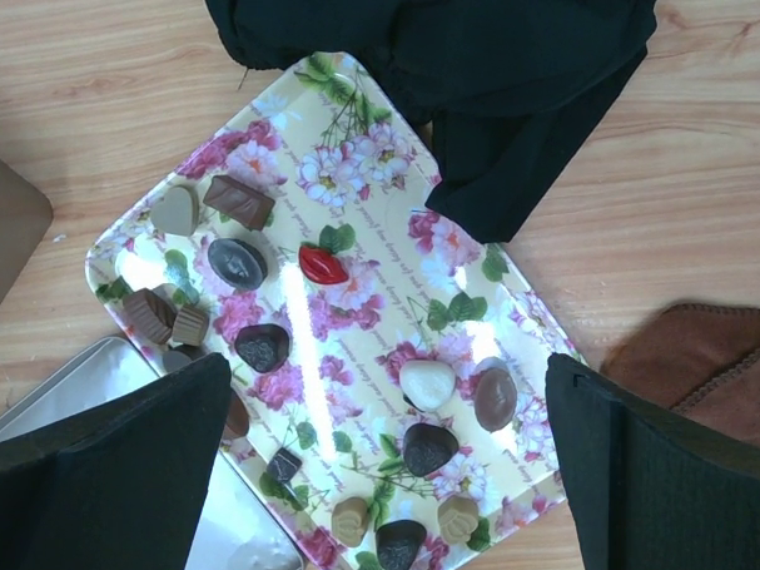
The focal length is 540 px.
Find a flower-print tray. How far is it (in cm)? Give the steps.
Location: (437, 301)
Edges: (201, 147), (510, 532)
Size in pixels = √((510 − 201)² + (532 − 147)²) = 494 px
Real size ≈ 29.7 cm
Distance = focal length × real size ÷ size in pixels = 540 × 29.7 ÷ 494 = 32.5 cm
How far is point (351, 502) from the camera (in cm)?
34.4
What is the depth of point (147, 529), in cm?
10.1
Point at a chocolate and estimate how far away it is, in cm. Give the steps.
Location: (234, 198)
Edges: (209, 187), (268, 217)
Size in pixels = √((268 − 209)² + (217 − 187)²) = 66 px
Real size ≈ 3.8 cm
Distance = focal length × real size ÷ size in pixels = 540 × 3.8 ÷ 66 = 31.1 cm
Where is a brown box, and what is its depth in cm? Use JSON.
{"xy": [5, 217], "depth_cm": 30.6}
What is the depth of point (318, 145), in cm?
31.8
